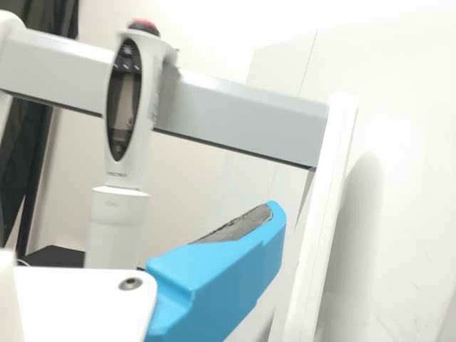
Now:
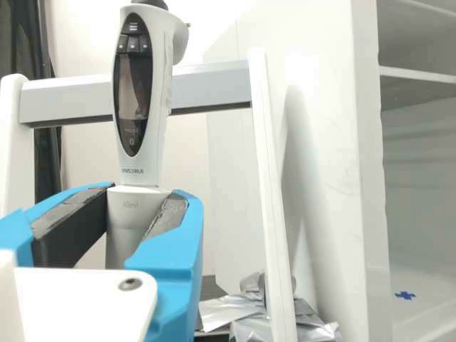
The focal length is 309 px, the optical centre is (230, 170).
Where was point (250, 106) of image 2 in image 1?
[310, 169]
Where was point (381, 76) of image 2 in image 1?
out of view
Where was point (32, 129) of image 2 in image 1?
[9, 95]
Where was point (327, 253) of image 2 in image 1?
out of view
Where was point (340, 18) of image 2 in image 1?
out of view
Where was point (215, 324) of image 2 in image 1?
out of view
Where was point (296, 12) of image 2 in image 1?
[416, 63]
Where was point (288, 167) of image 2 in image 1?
hidden
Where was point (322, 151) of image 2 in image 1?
[386, 269]
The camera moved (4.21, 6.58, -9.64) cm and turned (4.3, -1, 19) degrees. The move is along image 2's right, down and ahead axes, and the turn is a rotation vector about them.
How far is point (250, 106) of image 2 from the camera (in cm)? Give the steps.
Same point in image 1: (310, 169)
Lens distortion: small
Corrected for the turn = (310, 169) rotated by (-4.3, 1, -19) degrees = (315, 165)
Shift in x = 315 - 250 = 65 px
Pixels from centre = 315 - 230 = 85 px
Depth = (focal length × move right - pixels from centre × move ahead) / shift = (309 × 4.21 - 85 × (-9.64)) / 65 = (1300.89 - (-819.4)) / 65 = 2120.29 / 65 = 32.6 cm
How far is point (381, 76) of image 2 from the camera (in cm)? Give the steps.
Same point in image 1: out of view, so can't triangulate
Depth by eye ≈ 32.9 cm
